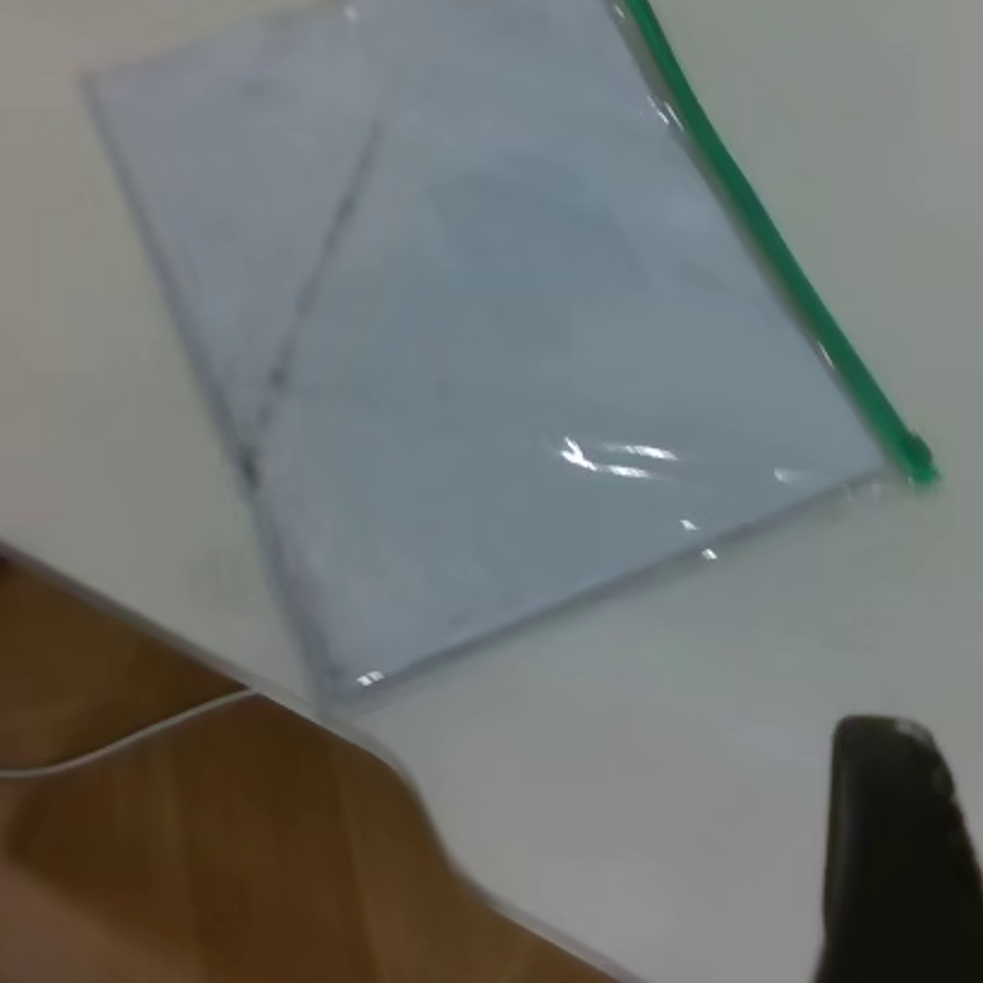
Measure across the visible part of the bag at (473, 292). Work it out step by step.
Actual size ≈ 23.4 cm
Edges: (209, 402), (745, 179)
Size in pixels = sqrt((745 - 209)^2 + (402 - 179)^2) = 581 px
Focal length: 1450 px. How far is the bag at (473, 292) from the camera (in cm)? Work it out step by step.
Distance = focal length * actual size / size in pixels = 1450 * 23.4 / 581 = 58.4 cm
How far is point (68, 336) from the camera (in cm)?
56.5
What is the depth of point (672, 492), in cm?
53.4
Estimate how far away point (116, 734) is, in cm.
134.1
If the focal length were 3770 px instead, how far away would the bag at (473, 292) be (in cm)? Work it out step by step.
Distance = focal length * actual size / size in pixels = 3770 * 23.4 / 581 = 151.8 cm
